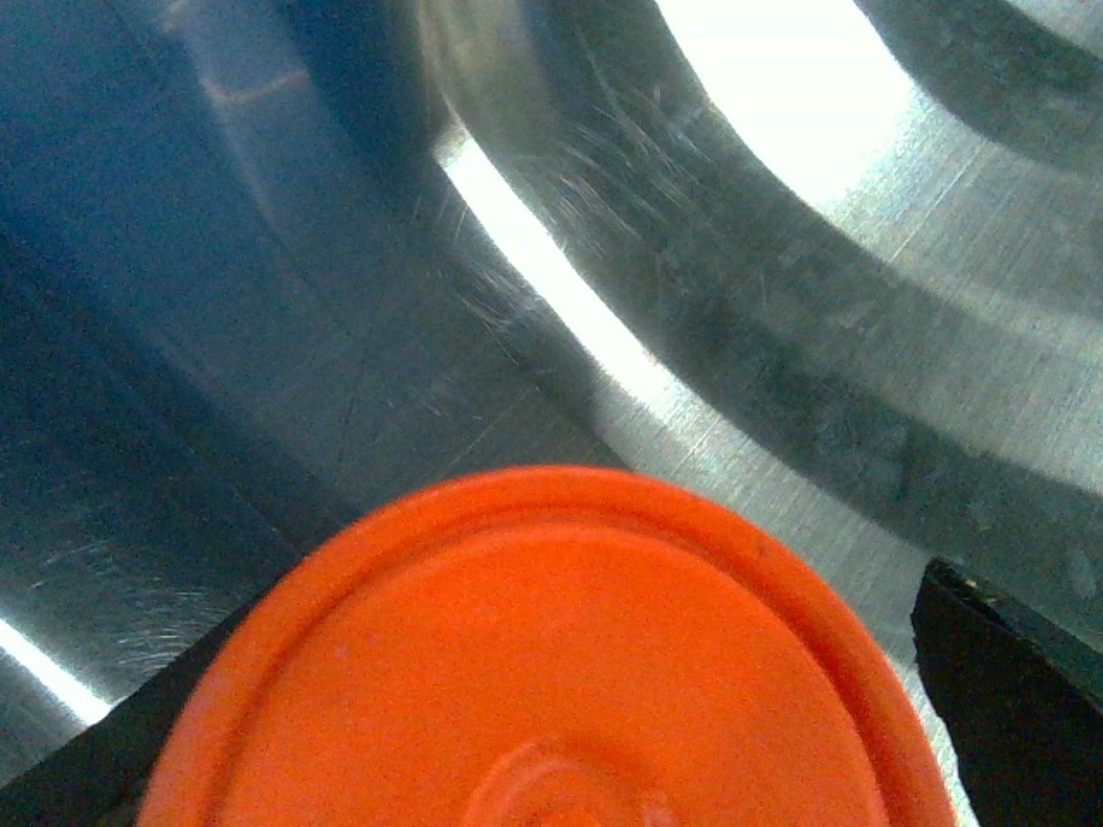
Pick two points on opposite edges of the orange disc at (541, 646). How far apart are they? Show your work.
Physical size: about 6.0 cm
Opposite edges: (226, 646), (876, 646)
Size in pixels = 876 - 226 = 650 px
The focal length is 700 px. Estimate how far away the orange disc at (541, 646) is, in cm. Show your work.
Distance from the camera = focal length * physical size / size in pixels = 700 * 6.0 / 650 = 6.5 cm
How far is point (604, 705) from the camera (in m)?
0.062
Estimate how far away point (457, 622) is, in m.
0.062
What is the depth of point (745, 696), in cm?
6.1
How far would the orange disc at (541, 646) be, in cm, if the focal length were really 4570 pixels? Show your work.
Distance from the camera = focal length * physical size / size in pixels = 4570 * 6.0 / 650 = 42.2 cm
